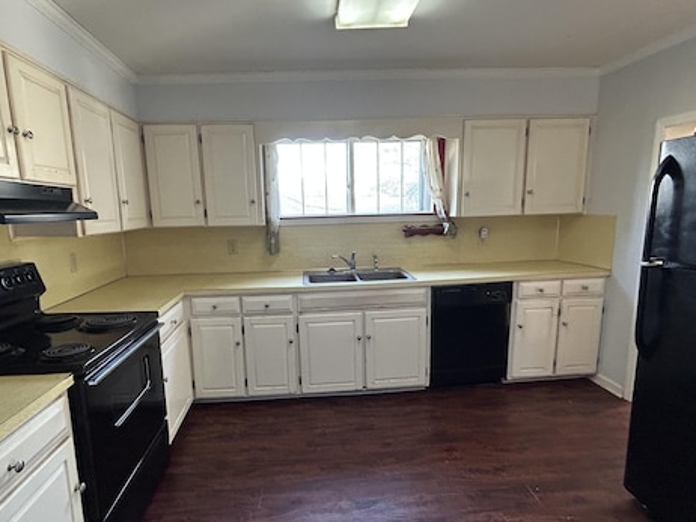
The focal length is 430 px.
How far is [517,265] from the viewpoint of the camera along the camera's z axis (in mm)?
3712

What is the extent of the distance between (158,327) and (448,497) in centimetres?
174

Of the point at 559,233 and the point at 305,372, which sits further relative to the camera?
the point at 559,233

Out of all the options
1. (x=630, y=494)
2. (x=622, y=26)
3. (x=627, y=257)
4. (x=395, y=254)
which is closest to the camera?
(x=630, y=494)

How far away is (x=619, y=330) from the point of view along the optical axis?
10.6 ft

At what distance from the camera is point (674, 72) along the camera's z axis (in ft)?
9.25

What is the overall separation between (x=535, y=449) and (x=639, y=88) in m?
2.53

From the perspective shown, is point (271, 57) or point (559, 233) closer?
point (271, 57)

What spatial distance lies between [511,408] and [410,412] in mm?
723

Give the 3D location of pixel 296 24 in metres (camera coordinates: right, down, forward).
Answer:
(-0.29, -1.29, 2.42)

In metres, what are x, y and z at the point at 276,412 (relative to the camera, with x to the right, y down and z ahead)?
(-0.51, 1.09, 3.00)

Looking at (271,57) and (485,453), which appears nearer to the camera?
(485,453)

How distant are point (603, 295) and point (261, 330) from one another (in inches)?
103

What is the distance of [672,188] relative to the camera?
1.83 metres

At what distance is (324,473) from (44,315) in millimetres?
1692

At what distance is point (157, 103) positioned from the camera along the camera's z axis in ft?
10.6

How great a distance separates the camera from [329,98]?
334cm

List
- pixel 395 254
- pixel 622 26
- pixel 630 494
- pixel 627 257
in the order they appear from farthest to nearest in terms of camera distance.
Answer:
1. pixel 395 254
2. pixel 627 257
3. pixel 622 26
4. pixel 630 494

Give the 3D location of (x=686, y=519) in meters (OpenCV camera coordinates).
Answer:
(1.38, 1.06, 1.76)

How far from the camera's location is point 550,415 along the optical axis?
2.94 meters

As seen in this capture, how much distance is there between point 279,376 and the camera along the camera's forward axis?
10.2 ft

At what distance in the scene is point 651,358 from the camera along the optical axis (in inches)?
76.7

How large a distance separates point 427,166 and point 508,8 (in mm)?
1409
